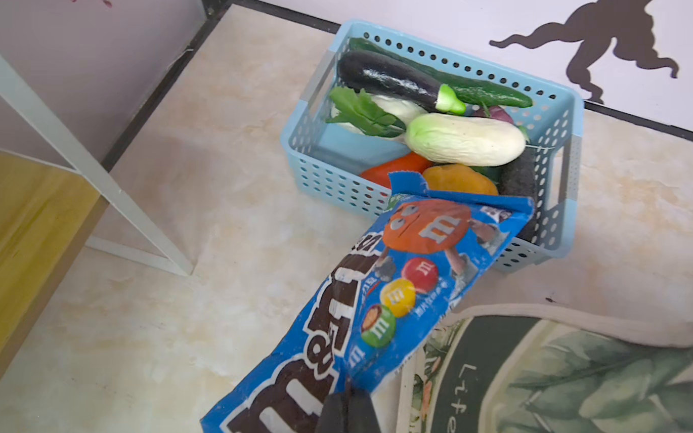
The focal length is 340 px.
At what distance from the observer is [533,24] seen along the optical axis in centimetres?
48.2

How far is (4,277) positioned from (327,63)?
329 mm

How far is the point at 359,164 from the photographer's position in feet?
1.420

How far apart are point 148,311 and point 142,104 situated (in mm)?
310

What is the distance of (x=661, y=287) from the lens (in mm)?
392

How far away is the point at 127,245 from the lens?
0.370 metres

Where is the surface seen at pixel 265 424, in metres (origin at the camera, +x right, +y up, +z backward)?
(-0.025, -0.059, -0.102)

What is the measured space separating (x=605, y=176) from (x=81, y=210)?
56.6cm

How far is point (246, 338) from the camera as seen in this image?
0.340 meters

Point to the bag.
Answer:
[589, 404]

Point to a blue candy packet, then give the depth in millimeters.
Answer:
[383,293], 106 millimeters

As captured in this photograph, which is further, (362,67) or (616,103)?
(616,103)

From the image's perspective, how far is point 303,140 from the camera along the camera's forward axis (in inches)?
15.24

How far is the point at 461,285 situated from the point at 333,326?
0.042m

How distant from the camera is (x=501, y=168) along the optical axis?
0.389m

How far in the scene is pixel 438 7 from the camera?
0.502 m

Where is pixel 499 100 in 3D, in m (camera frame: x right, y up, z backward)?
(0.183, 0.130, -0.410)

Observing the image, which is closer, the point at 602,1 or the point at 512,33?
the point at 602,1

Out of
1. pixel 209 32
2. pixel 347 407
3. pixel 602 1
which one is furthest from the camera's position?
pixel 209 32
